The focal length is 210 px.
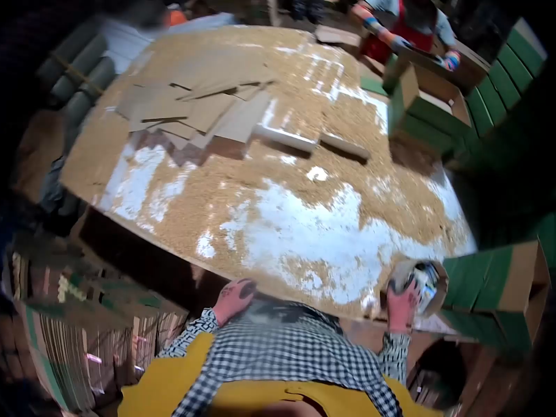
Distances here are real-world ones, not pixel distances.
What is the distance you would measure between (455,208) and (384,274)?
448 millimetres

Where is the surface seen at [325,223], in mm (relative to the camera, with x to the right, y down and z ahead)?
(152, 47, 662)

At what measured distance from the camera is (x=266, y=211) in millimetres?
678

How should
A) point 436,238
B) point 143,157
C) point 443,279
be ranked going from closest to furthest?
1. point 443,279
2. point 436,238
3. point 143,157

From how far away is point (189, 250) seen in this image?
2.086ft

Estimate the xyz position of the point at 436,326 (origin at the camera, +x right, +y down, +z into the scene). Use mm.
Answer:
(603, 429, 533)

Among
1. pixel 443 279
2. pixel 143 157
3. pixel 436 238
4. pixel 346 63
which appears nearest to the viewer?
pixel 443 279

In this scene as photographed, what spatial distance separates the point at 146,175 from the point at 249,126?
17.59 inches

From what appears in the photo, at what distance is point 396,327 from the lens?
381 mm

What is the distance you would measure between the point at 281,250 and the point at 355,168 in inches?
14.83

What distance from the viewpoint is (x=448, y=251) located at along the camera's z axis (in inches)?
24.06

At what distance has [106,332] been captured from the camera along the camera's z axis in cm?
50.5

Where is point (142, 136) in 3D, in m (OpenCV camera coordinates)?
(-0.573, -0.314, 0.742)

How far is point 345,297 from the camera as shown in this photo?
0.602 meters

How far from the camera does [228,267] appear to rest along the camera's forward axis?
24.77 inches

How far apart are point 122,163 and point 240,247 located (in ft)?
1.987

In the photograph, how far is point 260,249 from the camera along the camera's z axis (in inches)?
25.28

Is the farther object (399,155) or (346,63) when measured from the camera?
(346,63)

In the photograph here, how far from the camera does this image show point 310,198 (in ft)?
2.248

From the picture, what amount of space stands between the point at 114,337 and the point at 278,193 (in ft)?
2.825

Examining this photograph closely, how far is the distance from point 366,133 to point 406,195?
26.1 centimetres

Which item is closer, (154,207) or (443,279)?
(443,279)

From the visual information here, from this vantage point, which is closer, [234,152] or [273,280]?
[273,280]
